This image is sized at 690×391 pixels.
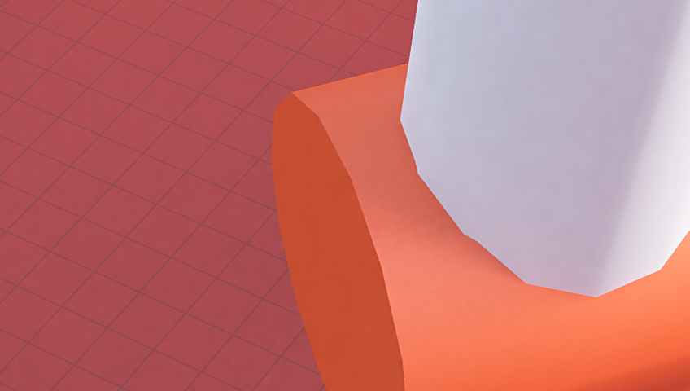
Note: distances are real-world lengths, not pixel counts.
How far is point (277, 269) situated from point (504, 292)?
1.037 ft

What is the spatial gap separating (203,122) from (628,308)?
37.6cm

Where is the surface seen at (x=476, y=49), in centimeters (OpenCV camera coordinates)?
(2.5, -2.8, 42.5)

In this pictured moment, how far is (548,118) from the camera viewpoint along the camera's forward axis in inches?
16.80

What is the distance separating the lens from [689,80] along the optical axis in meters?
0.418

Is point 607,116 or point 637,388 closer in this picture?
point 607,116

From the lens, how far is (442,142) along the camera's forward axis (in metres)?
0.457

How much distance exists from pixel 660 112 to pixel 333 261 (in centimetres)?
10.7

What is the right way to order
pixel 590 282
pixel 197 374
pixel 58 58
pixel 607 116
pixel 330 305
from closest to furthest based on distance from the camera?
pixel 607 116, pixel 590 282, pixel 330 305, pixel 197 374, pixel 58 58

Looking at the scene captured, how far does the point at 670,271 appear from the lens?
0.482 m

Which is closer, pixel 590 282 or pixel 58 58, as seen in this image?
pixel 590 282

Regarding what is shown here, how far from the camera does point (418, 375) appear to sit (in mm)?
471

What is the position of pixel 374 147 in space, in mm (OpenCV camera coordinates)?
(6, -10, 477)

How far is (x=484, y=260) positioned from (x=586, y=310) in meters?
0.026

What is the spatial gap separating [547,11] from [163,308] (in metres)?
0.388

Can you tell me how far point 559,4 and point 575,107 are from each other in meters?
0.028

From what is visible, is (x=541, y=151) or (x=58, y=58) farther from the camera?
(x=58, y=58)

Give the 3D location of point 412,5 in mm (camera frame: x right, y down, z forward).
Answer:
(27, -75, 884)

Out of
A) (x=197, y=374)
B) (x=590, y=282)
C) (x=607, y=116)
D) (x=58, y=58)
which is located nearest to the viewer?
(x=607, y=116)

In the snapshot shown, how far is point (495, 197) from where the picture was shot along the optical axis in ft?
1.492

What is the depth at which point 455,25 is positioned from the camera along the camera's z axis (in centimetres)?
42.7

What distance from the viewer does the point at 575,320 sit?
0.479m

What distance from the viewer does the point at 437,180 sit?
467mm
